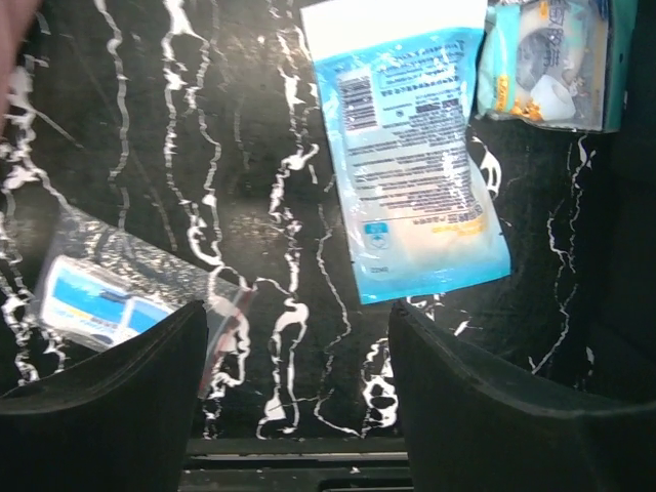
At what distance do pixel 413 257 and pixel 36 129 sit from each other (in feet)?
0.763

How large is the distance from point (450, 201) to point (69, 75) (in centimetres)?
22.4

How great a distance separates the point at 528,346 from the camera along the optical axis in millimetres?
311

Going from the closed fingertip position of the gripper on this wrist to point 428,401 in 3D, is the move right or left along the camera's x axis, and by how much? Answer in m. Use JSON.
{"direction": "right", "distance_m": 0.039}

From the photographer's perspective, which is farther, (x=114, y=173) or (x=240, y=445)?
(x=240, y=445)

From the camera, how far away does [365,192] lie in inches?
10.27

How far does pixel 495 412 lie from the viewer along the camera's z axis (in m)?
0.068

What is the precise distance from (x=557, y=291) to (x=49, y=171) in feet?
1.072

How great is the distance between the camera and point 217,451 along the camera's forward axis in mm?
321

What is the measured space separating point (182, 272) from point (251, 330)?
59 millimetres

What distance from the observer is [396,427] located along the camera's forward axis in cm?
32.5

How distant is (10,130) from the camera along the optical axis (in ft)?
0.796

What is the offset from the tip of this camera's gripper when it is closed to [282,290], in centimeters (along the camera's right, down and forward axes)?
(-1.3, 1.0, 13.7)

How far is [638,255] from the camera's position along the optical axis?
0.836 feet

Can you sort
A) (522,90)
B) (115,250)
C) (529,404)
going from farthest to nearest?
(115,250), (522,90), (529,404)

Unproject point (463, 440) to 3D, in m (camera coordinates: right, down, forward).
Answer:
(0.024, 0.035, 0.081)

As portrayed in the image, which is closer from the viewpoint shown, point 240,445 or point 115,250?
point 115,250

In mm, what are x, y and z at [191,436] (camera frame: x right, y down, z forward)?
(-100, 138, 314)

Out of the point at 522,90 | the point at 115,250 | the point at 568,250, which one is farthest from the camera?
the point at 568,250

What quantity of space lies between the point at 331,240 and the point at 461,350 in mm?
181

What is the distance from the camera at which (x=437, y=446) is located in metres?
0.096

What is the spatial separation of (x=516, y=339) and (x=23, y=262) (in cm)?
32.7

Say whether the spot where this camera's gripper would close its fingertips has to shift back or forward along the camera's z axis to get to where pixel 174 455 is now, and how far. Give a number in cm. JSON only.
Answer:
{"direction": "back", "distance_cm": 4.0}

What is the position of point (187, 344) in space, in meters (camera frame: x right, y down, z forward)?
(-0.039, 0.027, 0.119)

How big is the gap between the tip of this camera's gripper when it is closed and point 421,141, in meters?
0.137

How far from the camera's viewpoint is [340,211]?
27.3 cm

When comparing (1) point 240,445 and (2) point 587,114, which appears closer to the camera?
(2) point 587,114
